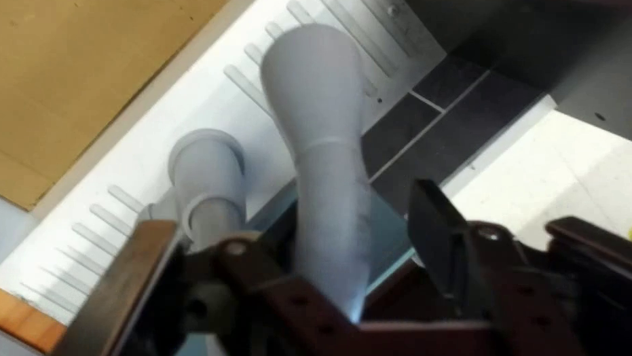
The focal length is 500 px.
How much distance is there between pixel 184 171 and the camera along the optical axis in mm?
286

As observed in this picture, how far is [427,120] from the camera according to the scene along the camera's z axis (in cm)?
29.1

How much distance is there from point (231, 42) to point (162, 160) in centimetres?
8.7

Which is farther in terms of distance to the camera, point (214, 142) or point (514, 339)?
point (214, 142)

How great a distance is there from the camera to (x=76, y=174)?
1.070ft

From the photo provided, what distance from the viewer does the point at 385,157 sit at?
29.3 cm

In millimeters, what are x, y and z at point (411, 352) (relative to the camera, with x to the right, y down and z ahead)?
(16, 30, 87)

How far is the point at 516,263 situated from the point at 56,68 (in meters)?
0.355

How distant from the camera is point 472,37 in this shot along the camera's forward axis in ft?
0.840

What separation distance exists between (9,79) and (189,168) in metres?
0.181

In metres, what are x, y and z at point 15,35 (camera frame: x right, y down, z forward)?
(-0.216, -0.102, 0.342)

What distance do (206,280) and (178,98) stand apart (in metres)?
0.206

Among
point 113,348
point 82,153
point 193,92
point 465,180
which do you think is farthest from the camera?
point 82,153

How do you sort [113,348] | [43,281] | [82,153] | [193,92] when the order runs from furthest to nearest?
[82,153], [43,281], [193,92], [113,348]

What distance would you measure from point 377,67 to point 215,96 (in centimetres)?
10.3

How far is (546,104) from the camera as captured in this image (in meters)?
0.243

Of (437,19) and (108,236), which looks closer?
(437,19)

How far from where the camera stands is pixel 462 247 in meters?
0.129

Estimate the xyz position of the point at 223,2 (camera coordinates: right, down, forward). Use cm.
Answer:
(-7.0, -13.3, 36.8)

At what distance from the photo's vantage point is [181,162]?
29.5cm

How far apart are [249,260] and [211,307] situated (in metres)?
0.013

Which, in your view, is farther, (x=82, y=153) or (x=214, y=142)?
(x=82, y=153)

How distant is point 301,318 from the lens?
0.090 meters
